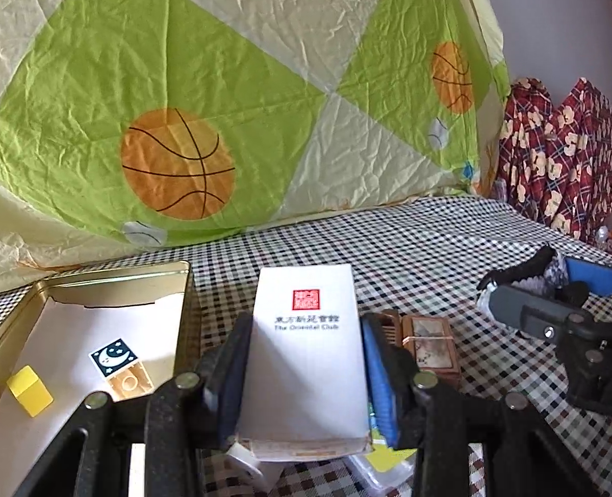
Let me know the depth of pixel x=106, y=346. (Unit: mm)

193

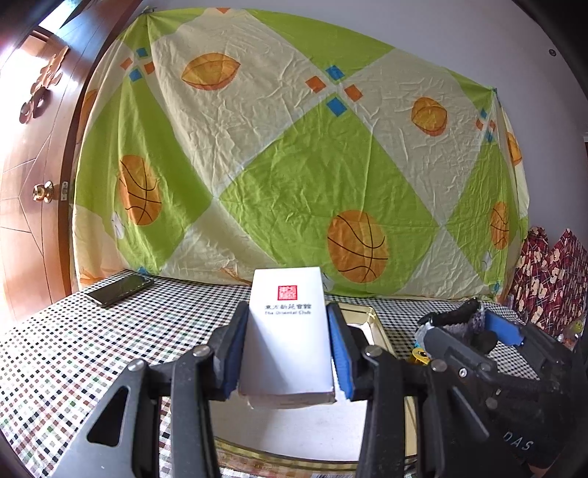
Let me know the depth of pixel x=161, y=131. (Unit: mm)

402

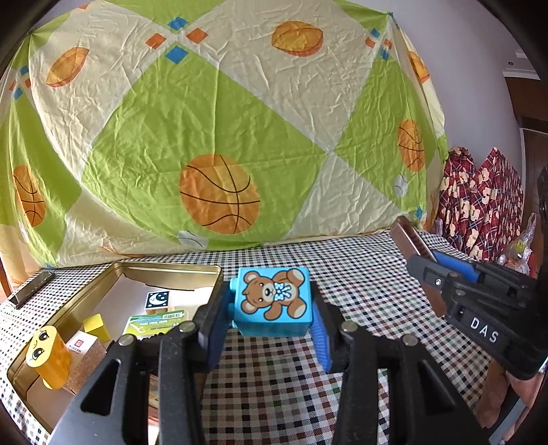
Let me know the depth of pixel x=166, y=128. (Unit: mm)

316

